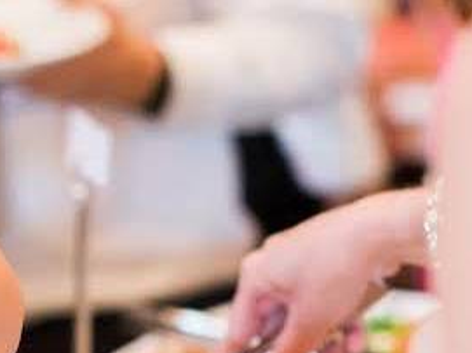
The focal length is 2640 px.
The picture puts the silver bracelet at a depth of 1.41 m.
